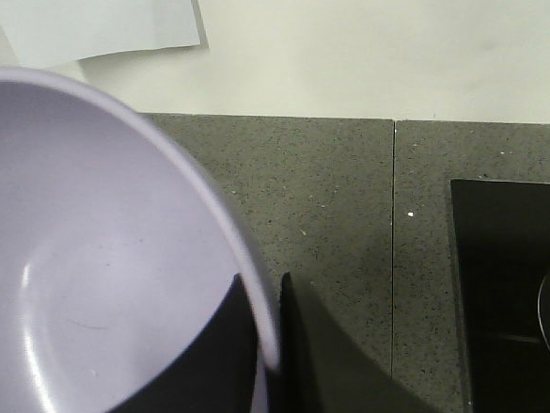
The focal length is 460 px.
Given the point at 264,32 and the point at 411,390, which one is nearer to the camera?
the point at 411,390

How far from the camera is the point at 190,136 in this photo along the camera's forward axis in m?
0.61

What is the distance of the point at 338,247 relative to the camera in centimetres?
47.5

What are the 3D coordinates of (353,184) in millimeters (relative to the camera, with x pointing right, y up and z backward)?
(89, 25, -528)

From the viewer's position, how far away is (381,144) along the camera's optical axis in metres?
0.57

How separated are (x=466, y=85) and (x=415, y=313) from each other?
278mm

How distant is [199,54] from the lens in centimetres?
57.0

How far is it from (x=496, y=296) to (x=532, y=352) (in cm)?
5.3

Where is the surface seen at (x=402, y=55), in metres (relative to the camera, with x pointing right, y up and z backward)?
(0.143, 0.170, -0.520)

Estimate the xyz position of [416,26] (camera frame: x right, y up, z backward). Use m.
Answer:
(0.150, 0.191, -0.492)

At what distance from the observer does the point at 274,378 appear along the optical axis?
90 millimetres

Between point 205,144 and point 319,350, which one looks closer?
point 319,350

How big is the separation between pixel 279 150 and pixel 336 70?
0.12 m

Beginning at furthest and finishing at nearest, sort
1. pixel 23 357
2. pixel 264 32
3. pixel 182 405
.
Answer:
pixel 264 32 > pixel 23 357 > pixel 182 405

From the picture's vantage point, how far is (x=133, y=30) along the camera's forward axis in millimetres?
541

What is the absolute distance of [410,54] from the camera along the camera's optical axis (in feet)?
1.70

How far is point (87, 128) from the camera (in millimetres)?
127

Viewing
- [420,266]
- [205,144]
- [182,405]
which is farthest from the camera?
[205,144]

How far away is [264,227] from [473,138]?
0.891 feet

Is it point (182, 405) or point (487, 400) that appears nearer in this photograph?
point (182, 405)

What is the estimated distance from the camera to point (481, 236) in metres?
0.46

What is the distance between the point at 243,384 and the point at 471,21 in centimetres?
50.4

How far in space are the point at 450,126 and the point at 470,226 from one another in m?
0.16
